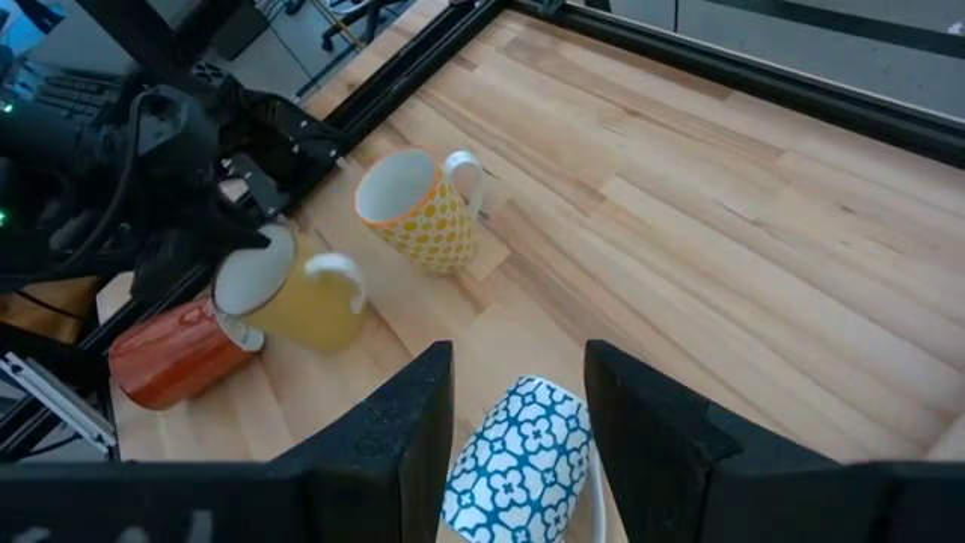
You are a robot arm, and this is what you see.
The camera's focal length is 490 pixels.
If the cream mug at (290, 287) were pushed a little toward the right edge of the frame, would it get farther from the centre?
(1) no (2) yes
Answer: 1
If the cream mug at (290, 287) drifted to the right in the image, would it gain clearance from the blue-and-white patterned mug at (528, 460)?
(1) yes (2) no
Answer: 2
